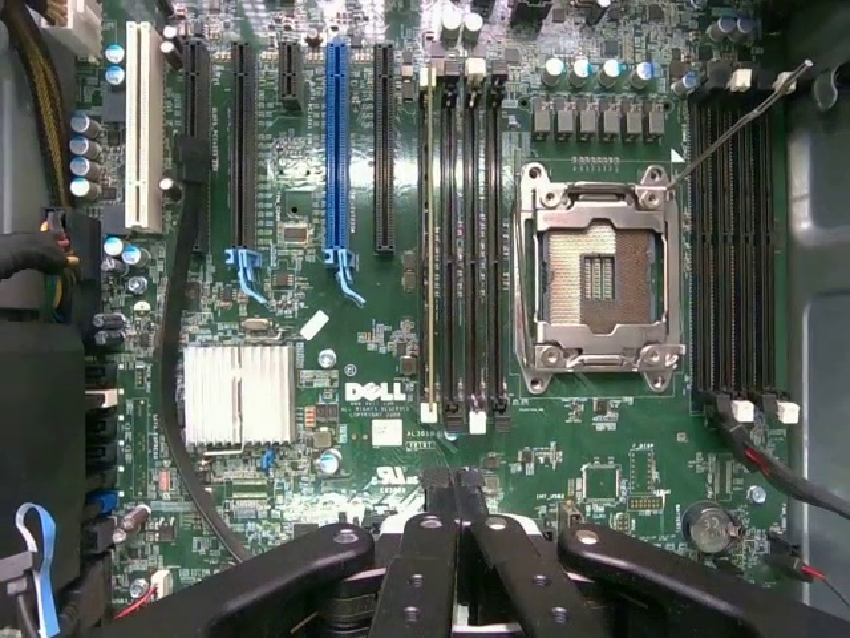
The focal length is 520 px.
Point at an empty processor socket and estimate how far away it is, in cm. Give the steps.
Position in the image: (598, 271)
Edge pixels: (596, 182), (600, 372)
Apparent size = sqrt((600 - 596)^2 + (372 - 182)^2) = 190 px
Physical size: about 8.5 cm
Depth = focal length * physical size / apparent size = 520 * 8.5 / 190 = 23.3 cm
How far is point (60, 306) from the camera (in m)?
0.200
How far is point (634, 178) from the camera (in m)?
0.239
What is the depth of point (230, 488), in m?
0.229
